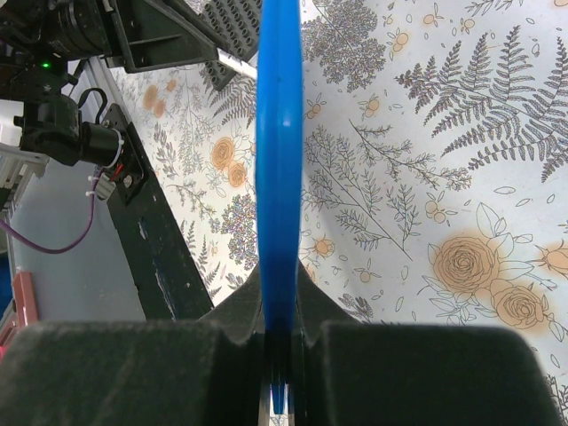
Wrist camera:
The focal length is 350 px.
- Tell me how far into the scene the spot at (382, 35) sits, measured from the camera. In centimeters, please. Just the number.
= 30.9
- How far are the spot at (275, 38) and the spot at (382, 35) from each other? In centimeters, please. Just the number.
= 29.5
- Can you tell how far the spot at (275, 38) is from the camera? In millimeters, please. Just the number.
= 61
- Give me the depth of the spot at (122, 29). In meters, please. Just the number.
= 0.296
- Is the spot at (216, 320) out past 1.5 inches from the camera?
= Yes
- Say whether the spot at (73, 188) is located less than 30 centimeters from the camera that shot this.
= No
